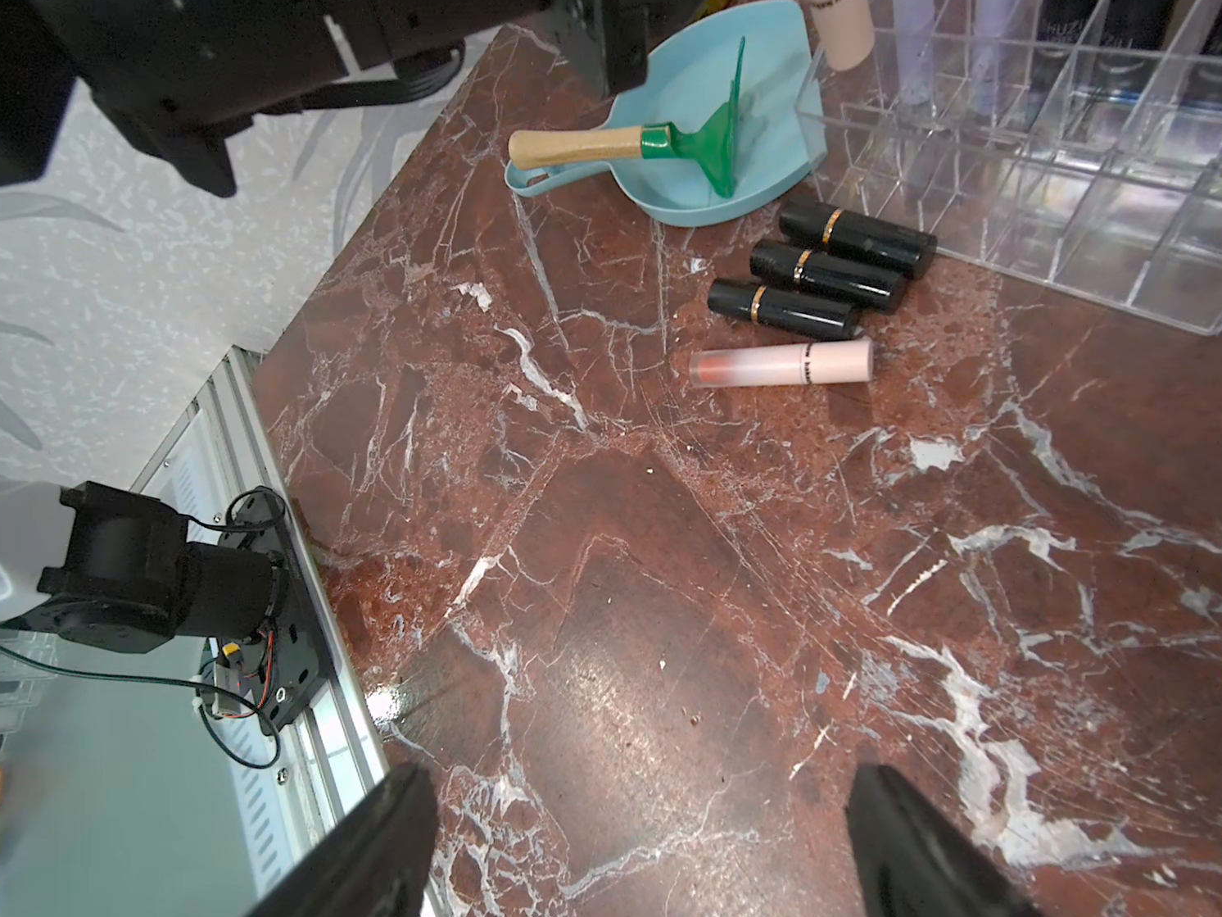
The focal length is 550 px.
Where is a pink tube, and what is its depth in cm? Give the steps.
Location: (823, 362)
Edge pixels: (690, 373), (872, 359)
Apparent size = sqrt((872 - 690)**2 + (373 - 359)**2) = 183 px
Real size ~ 9.1 cm
Distance = focal length * real size / apparent size = 550 * 9.1 / 183 = 27.3 cm
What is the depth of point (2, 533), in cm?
29.2
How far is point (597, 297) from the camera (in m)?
0.373
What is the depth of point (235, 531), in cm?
47.7
